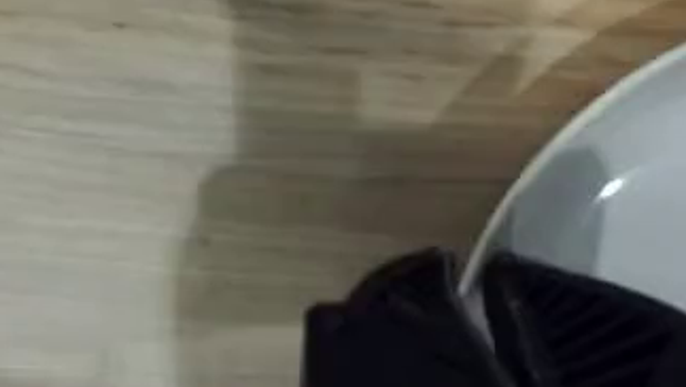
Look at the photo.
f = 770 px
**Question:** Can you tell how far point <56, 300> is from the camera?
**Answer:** Roughly 19.5cm

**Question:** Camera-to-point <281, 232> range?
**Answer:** Roughly 20.2cm

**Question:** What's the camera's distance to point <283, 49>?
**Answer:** Roughly 18.6cm

